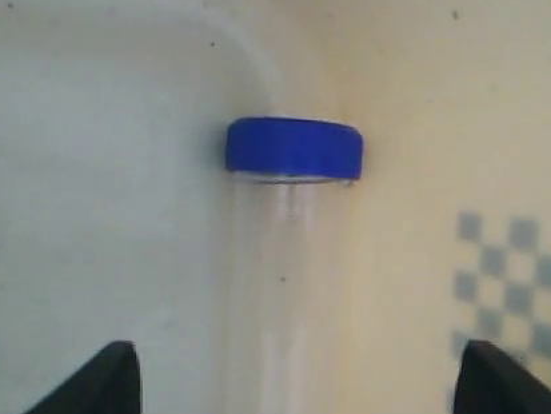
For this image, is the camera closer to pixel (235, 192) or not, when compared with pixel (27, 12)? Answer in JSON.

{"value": false}

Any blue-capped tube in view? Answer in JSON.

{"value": true}

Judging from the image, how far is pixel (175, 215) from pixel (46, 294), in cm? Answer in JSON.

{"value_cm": 3.7}

